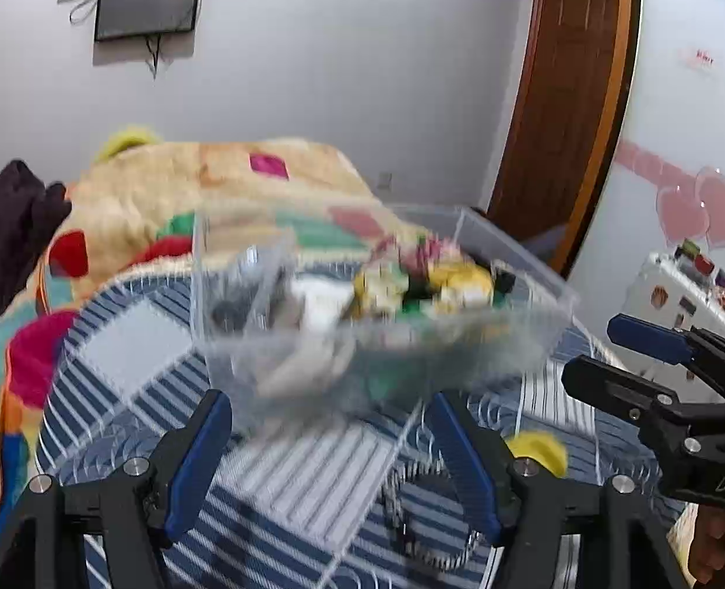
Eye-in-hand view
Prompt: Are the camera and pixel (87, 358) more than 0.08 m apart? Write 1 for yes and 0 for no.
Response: 1

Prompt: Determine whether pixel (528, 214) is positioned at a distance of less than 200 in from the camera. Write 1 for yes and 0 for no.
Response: 1

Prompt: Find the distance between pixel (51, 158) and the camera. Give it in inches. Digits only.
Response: 37.3

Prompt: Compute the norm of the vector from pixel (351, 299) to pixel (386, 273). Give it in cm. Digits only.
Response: 2.9

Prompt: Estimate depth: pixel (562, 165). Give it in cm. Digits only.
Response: 174.0

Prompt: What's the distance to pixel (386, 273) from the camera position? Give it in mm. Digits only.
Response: 224

